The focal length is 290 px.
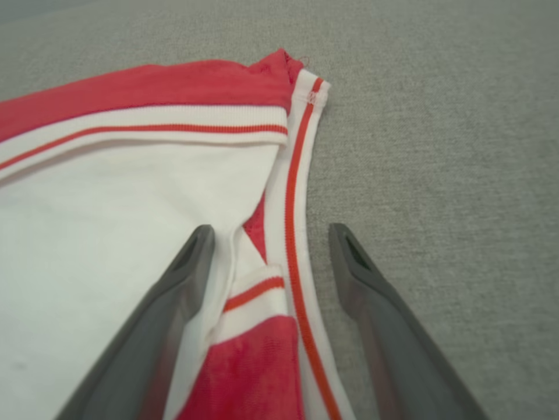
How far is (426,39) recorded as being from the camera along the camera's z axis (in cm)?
16.9

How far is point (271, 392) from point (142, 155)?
0.315 feet

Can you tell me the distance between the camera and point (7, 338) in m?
0.09

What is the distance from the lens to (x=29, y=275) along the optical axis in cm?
9.6

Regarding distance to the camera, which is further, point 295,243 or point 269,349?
point 295,243

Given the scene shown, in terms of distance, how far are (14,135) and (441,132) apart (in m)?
0.19

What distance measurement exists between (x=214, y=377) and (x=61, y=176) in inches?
3.85

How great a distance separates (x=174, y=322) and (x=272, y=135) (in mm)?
76

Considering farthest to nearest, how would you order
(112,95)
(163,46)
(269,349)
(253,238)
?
1. (163,46)
2. (112,95)
3. (253,238)
4. (269,349)

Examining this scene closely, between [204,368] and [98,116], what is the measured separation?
0.347 feet

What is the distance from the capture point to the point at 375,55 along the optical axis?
0.536ft

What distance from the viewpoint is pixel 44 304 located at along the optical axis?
0.302ft

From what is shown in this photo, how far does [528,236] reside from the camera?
102 mm

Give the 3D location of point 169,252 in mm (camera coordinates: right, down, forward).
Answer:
(-38, 15, 99)

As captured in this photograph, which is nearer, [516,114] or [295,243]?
[295,243]

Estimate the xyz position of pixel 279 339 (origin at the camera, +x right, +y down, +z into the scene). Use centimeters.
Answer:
(0.0, 3.5, 7.9)

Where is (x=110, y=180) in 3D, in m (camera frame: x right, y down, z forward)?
(-0.067, -0.012, 0.111)

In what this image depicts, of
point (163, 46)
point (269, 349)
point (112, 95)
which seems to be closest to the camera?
point (269, 349)

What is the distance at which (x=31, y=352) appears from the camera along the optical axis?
0.09 metres

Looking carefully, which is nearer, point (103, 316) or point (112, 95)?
point (103, 316)

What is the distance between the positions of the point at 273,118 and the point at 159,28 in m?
0.16

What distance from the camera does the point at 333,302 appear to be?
9.6 cm

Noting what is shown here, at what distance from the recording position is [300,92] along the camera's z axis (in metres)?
0.14
